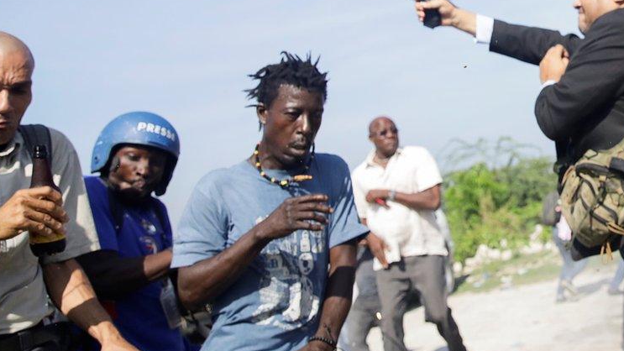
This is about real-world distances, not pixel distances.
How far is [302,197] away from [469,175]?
42.0ft

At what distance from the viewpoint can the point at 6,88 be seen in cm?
322

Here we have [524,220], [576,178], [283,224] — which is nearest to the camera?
[283,224]

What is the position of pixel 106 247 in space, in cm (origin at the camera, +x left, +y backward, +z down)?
(88, -391, 31)

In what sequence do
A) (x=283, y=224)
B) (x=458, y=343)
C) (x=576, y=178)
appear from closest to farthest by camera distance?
(x=283, y=224) < (x=576, y=178) < (x=458, y=343)

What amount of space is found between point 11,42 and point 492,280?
1054 centimetres

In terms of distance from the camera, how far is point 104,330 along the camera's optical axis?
3.26 metres

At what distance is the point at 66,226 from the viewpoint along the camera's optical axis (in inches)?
137

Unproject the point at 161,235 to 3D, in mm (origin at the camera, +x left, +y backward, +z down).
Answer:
(724, -4395, 289)

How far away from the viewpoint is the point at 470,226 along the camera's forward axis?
15311 mm

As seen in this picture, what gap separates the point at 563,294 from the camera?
1023cm

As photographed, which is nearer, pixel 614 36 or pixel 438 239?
pixel 614 36

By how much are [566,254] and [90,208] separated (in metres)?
7.48

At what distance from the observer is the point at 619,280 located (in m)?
10.1

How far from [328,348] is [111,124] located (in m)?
1.68

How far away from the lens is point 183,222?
3531mm

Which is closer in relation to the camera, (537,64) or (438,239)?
(537,64)

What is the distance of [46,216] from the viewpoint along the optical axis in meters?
2.81

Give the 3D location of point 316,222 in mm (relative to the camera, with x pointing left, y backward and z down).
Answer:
(-15, -3171, 166)

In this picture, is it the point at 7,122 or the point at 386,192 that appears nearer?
the point at 7,122

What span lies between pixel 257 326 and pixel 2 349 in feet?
2.96

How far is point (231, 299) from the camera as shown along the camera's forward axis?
137 inches

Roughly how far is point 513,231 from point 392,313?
8.03m
